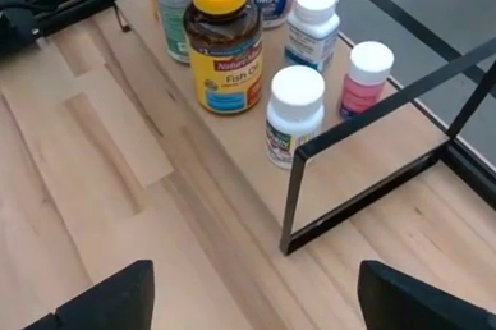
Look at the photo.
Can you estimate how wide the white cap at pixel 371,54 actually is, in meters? Looks like 0.035 m.
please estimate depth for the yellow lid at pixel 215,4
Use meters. Estimated at 0.343 m.
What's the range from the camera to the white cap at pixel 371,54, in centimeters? The camera is 37.3 cm from the white cap at pixel 371,54.
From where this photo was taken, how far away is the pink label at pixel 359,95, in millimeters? The pink label at pixel 359,95 sits about 393 mm away.
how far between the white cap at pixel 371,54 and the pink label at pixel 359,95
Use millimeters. Best guess: 38 mm.
